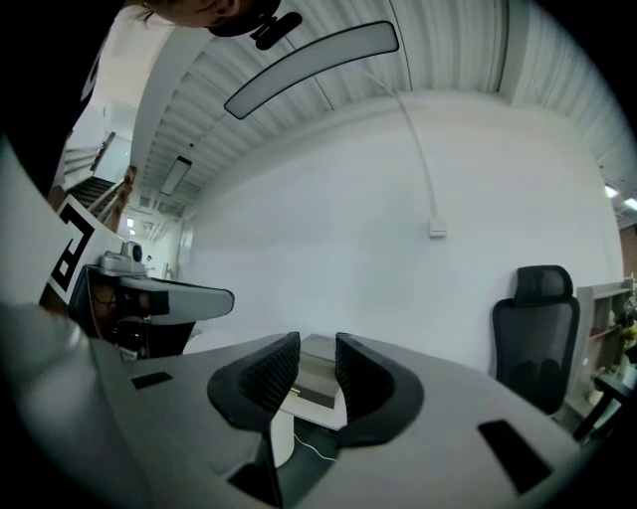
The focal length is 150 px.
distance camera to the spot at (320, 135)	1.088 metres.
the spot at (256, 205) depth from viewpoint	1.275 metres.
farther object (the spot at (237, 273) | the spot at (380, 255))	The spot at (237, 273).
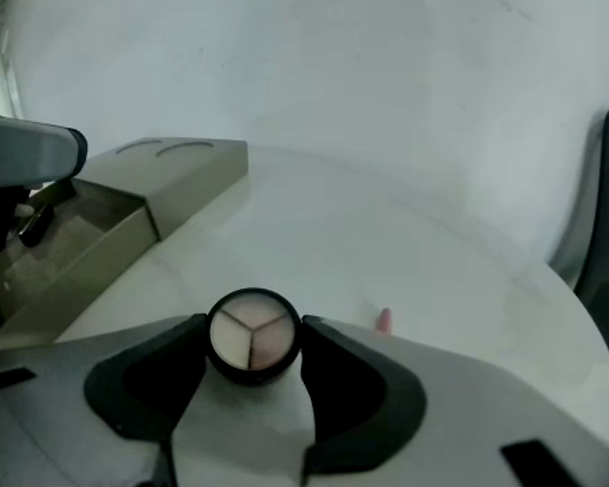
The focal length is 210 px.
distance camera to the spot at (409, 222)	0.244 metres.
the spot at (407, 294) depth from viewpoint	0.165 metres.
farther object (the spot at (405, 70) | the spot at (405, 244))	The spot at (405, 70).
